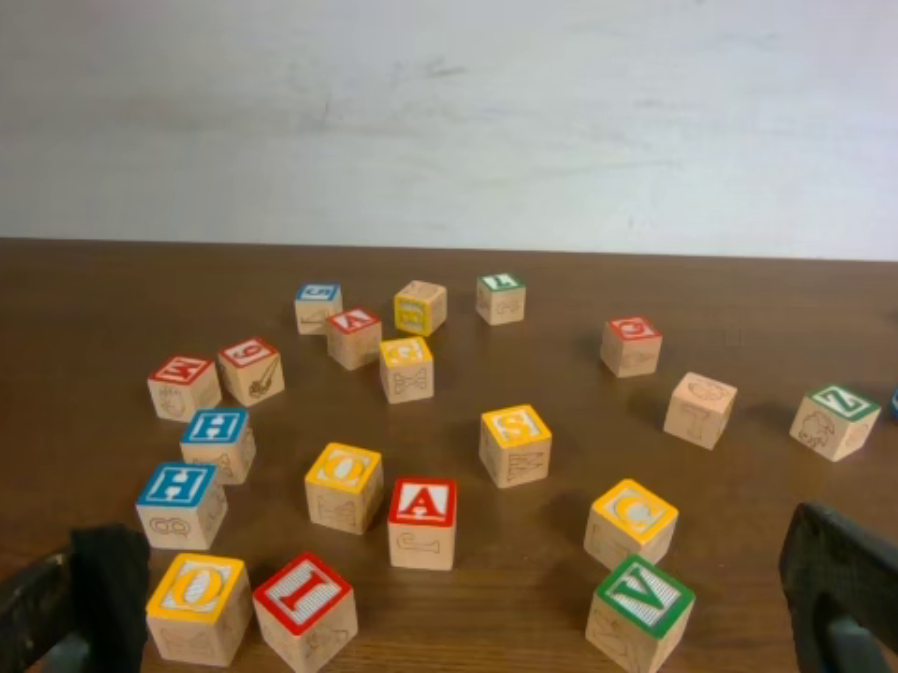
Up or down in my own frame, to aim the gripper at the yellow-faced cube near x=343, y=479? down
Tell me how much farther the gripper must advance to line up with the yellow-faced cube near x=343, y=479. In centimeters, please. 16.8 cm
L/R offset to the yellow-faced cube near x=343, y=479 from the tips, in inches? left by 2.0 in
